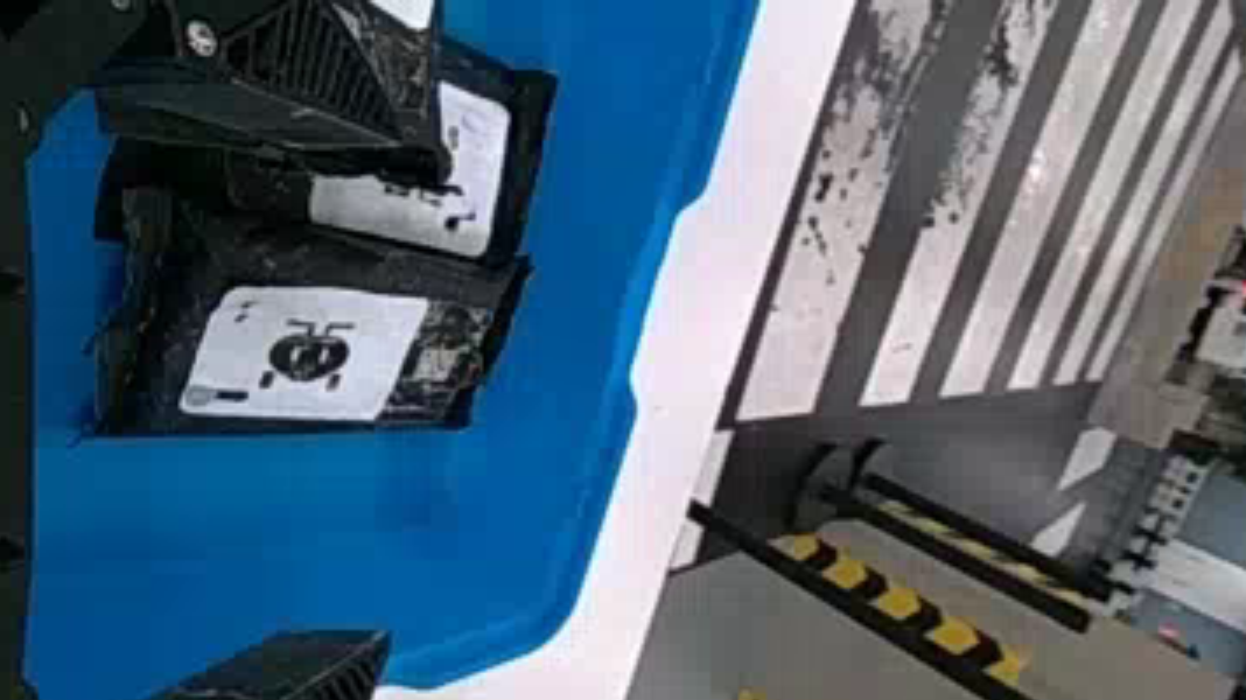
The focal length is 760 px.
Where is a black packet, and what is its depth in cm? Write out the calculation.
Location: (288, 327)
Edges: (116, 309), (481, 378)
Apparent span = sqrt((481 - 116)^2 + (378 - 309)^2) = 371 px
Actual span: about 11.6 cm
Depth = focal length * actual span / apparent span = 760 * 11.6 / 371 = 23.8 cm
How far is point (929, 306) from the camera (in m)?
2.692
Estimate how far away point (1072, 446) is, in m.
5.913
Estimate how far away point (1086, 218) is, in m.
3.737
